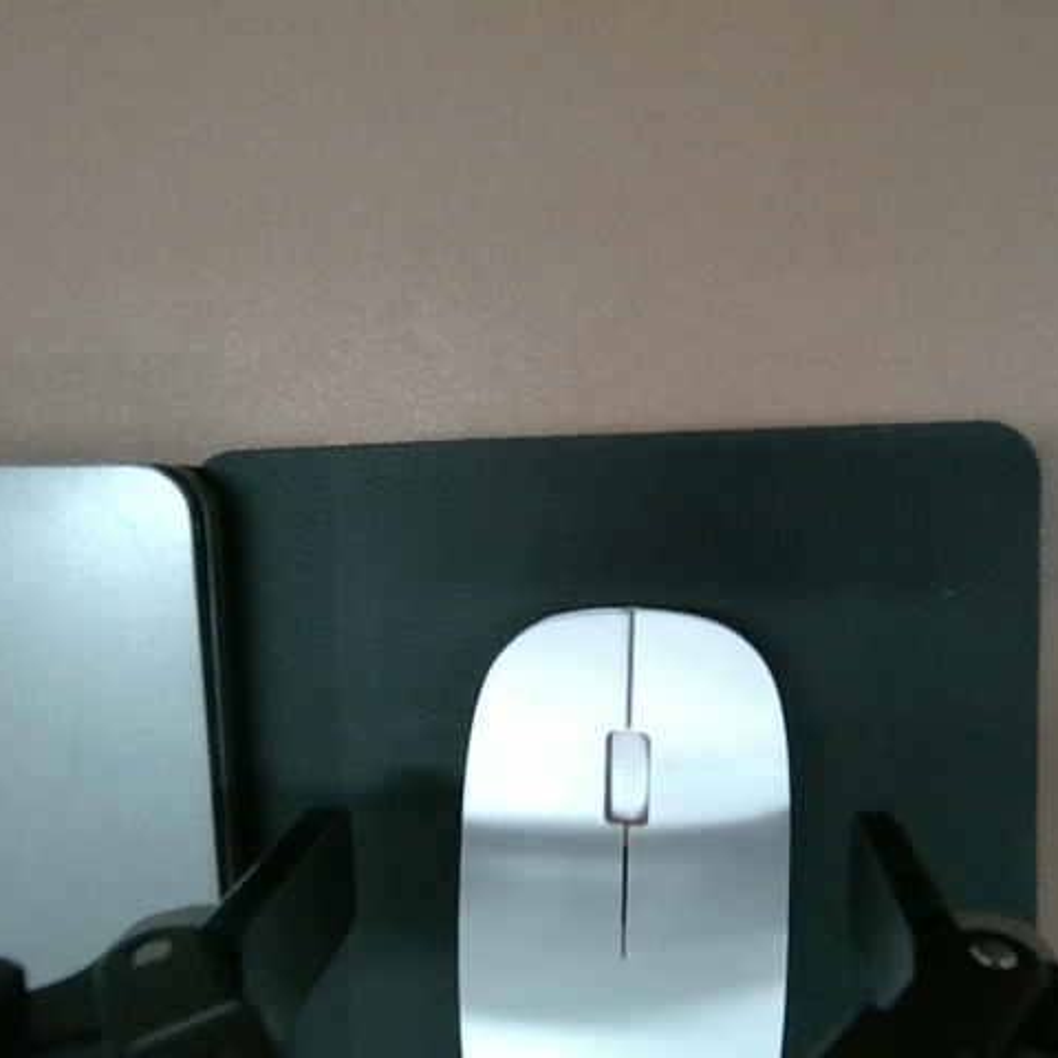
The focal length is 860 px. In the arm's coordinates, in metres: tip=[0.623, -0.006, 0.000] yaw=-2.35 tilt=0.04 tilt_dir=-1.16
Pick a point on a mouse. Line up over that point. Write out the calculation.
Mouse: at (627, 783)
Going straight down, the gripper lands at: (601, 861)
Offset right in the image ~ 0.005 m
Offset up in the image ~ 0.019 m
Image right, in the arm's axes = (cos(yaw), sin(yaw)) = (cos(-2.35), sin(-2.35)) = (-0.703, -0.711)
Image up, in the arm's axes = (-sin(yaw), cos(yaw)) = (0.711, -0.703)
Move = offset right * image right + offset up * image up = 0.005 * (-0.703, -0.711) + 0.019 * (0.711, -0.703) = (0.010, -0.017) m
Target = tip + move = (0.623, -0.006) + (0.010, -0.017) = (0.633, -0.023) m
Distance to move = sqrt(0.010**2 + (-0.017)**2) = 0.01972 m
Lined up already (within 0.02 m)? 0.01972 < 0.02, so yes
